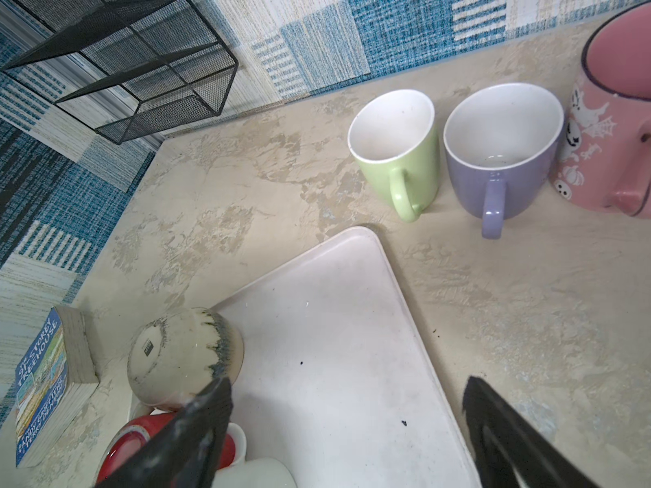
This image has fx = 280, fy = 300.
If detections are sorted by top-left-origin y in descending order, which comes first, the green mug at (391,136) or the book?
the book
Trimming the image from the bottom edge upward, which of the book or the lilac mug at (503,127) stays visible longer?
the lilac mug
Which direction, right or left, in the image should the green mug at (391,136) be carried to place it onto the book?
left
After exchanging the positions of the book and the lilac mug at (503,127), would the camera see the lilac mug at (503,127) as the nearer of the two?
no
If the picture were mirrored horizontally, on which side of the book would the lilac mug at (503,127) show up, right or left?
left
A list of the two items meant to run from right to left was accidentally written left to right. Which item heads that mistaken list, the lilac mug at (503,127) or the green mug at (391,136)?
the green mug
